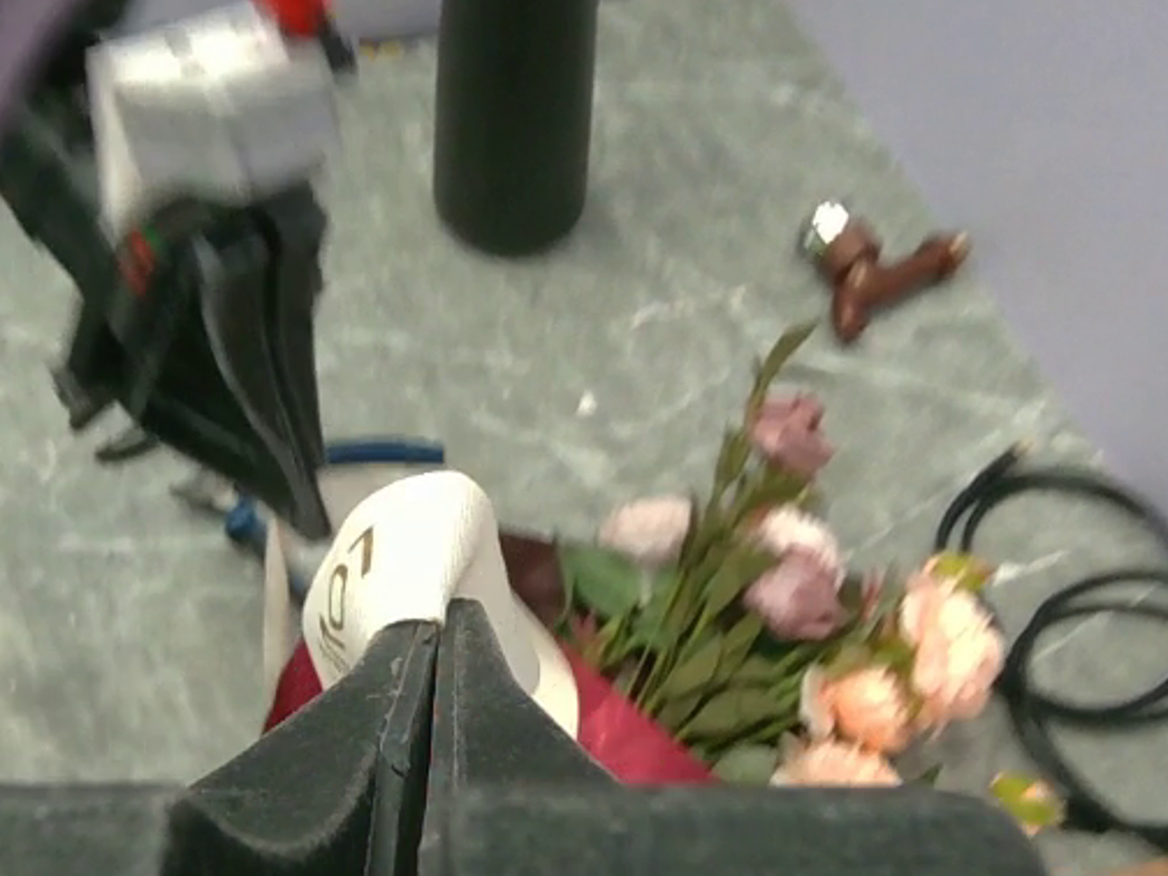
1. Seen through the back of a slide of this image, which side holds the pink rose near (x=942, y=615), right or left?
Left.
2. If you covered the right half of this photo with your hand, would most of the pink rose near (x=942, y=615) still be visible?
No.
